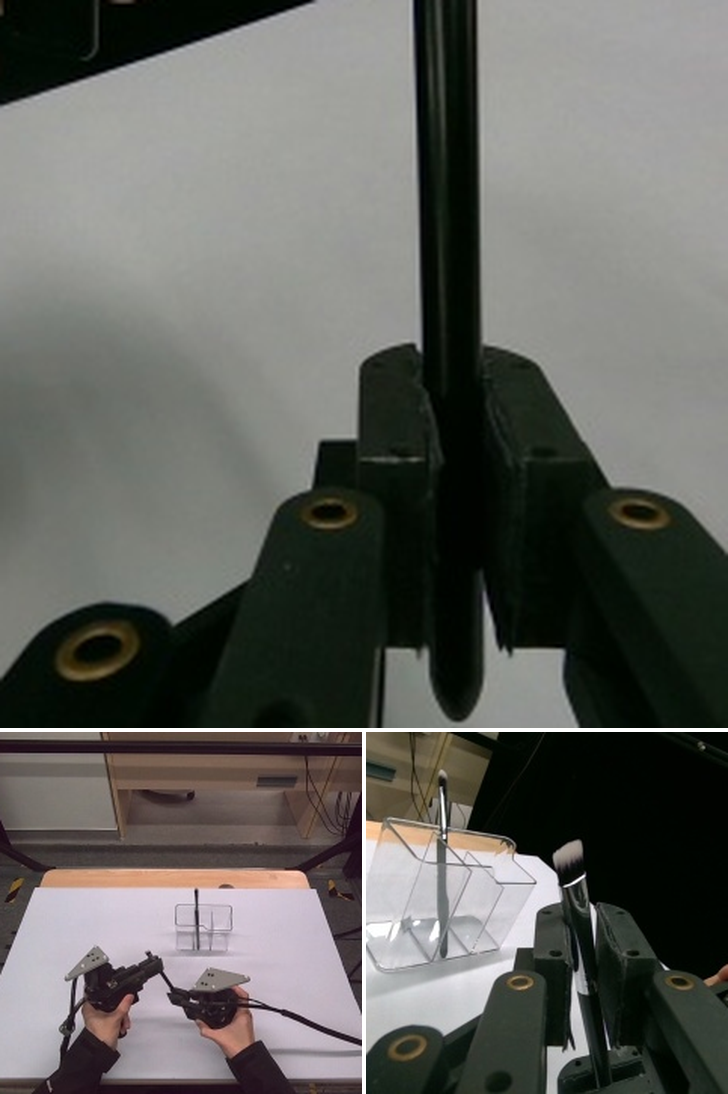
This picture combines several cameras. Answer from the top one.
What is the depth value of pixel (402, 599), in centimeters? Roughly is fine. Roughly 8 centimeters from the viewpoint.
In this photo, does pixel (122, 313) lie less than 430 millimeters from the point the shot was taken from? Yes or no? yes
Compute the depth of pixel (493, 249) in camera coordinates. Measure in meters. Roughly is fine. Maybe 0.26 meters.
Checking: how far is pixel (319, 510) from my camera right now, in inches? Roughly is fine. Its depth is about 3 inches.
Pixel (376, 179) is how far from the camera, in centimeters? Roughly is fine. About 30 centimeters.
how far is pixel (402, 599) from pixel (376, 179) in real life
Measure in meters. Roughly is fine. The distance is about 0.25 meters.
